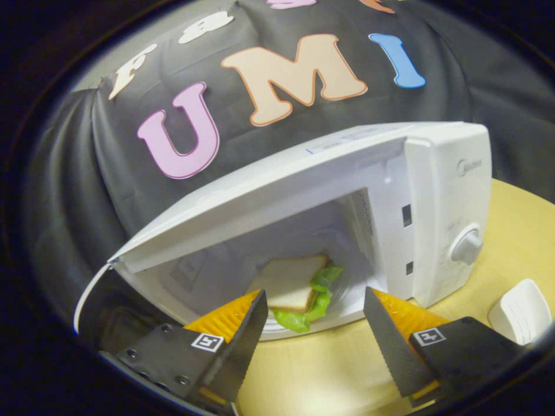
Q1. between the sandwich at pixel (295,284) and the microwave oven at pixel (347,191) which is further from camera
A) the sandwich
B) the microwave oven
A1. A

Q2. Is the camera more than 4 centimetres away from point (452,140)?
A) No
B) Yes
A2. B

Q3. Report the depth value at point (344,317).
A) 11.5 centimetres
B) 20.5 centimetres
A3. B

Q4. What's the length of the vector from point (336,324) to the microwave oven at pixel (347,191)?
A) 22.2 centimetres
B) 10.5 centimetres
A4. A

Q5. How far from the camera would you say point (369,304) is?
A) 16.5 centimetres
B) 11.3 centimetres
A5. B

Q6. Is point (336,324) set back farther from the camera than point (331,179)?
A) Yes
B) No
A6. A

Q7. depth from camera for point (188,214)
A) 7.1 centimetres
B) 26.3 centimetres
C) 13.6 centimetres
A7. C

